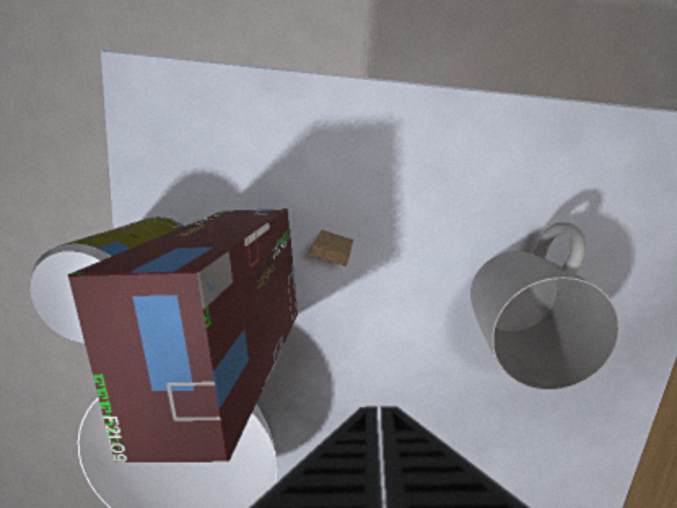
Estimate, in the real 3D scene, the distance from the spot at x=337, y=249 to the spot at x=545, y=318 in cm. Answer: roughly 21.1 cm
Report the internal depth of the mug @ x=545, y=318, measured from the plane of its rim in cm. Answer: roughly 8.5 cm
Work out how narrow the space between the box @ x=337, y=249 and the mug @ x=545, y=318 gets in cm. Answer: roughly 11.4 cm
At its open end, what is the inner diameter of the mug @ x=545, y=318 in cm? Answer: roughly 8.8 cm
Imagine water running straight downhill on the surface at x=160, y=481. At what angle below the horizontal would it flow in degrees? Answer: roughly 58°
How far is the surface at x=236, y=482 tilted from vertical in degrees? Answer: roughly 33°
